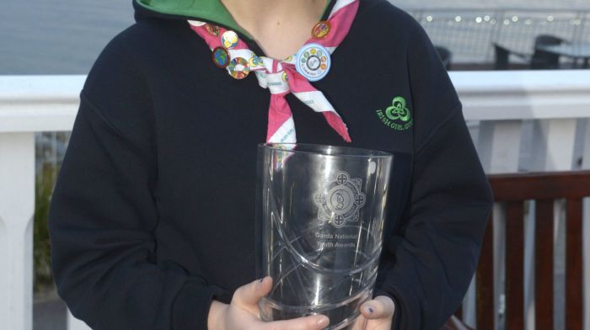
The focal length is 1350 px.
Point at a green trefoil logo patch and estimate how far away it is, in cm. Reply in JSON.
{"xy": [396, 114], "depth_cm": 204.8}
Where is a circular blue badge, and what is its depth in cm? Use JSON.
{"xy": [313, 61], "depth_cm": 198.7}
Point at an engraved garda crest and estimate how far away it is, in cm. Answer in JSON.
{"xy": [340, 199], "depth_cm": 168.6}
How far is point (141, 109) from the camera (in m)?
1.964
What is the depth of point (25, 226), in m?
2.483
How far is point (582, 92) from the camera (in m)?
2.858
